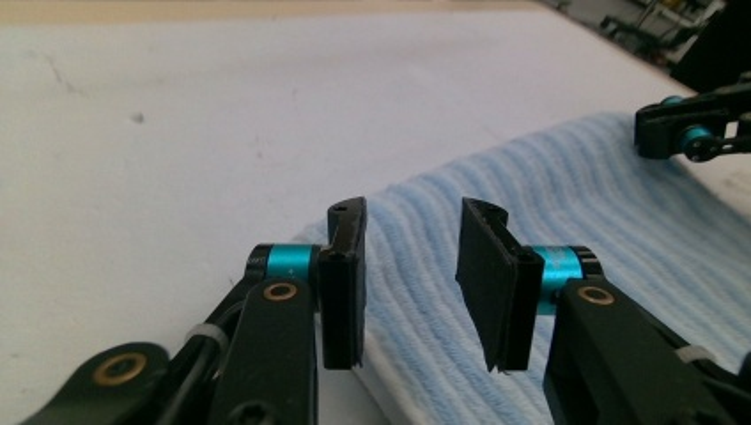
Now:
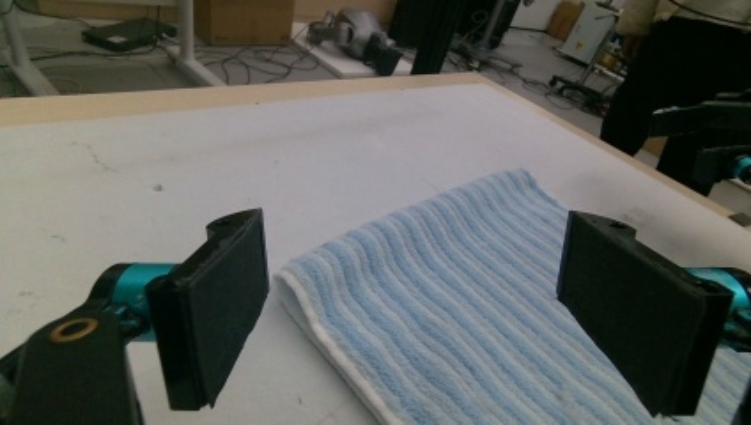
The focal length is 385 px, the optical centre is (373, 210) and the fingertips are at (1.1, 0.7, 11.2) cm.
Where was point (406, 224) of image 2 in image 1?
[470, 176]
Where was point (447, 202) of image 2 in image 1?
[524, 151]
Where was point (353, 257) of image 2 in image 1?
[400, 218]
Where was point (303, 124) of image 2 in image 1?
[330, 46]
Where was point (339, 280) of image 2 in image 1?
[380, 247]
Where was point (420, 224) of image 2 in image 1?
[489, 177]
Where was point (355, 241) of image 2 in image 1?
[402, 199]
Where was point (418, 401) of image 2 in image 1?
out of view
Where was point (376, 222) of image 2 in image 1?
[429, 174]
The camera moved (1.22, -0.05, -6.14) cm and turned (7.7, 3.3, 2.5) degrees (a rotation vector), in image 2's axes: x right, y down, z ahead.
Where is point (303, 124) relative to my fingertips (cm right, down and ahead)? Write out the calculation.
Same point in image 1: (330, 46)
Lens distortion: small
Corrected for the turn = (330, 46) rotated by (-7.7, -3.3, -2.5) degrees = (304, 105)
Parallax in y = 105 − 124 = -19 px
Pixels from centre = 105 − 210 = -105 px
Depth = (focal length × move down − pixels from centre × move ahead) ÷ parallax = (385 × (-0.05) − (-105) × (-6.14)) ÷ (-19) = (-19.25 − 644.7) ÷ (-19) = -663.95 ÷ (-19) = 34.9 cm
Right of the camera = (x − centre x) × depth ÷ focal length = (303 − 373) × 34.9 ÷ 385 = -6.3 cm
Down from the camera = (y − centre y) × depth ÷ focal length = (124 − 210) × 34.9 ÷ 385 = -7.8 cm
From the fingertips = (right, down, depth) − fingertips = (-6.3, -7.8, 34.9) − (1.1, 0.7, 11.2) = (-7.4, -8.5, 23.7) cm
Is that point where the fingertips would close? no
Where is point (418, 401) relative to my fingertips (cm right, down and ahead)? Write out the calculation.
Same point in image 1: out of view, so can't triangulate
Depth ≈ 17.4 cm
Right of the camera = (x − centre x) × depth ÷ focal length = (418 − 373) × 17.4 ÷ 385 = 2.0 cm
Down from the camera = (y − centre y) × depth ÷ focal length = (401 − 210) × 17.4 ÷ 385 = 8.6 cm
From the fingertips = (right, down, depth) − fingertips = (2.0, 8.6, 17.4) − (1.1, 0.7, 11.2) = (0.9, 7.9, 6.2) cm
Is that point where the fingertips would close? no
